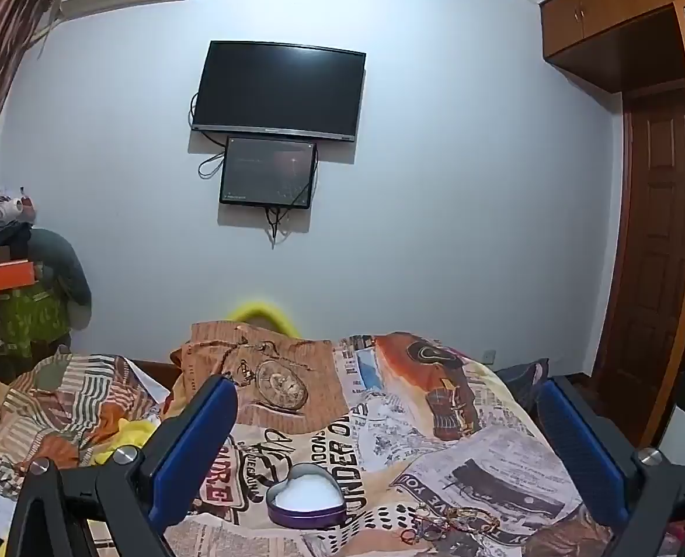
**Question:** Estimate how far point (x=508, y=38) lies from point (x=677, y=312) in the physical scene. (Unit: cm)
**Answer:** 179.0 centimetres.

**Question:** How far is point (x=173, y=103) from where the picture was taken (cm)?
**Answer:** 138.9 centimetres.

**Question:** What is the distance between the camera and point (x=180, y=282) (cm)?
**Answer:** 153.8 centimetres.

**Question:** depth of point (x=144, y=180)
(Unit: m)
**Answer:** 1.432 metres.

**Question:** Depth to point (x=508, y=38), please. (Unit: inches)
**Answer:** 60.7 inches.

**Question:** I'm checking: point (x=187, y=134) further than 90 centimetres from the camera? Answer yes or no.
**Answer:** Yes.

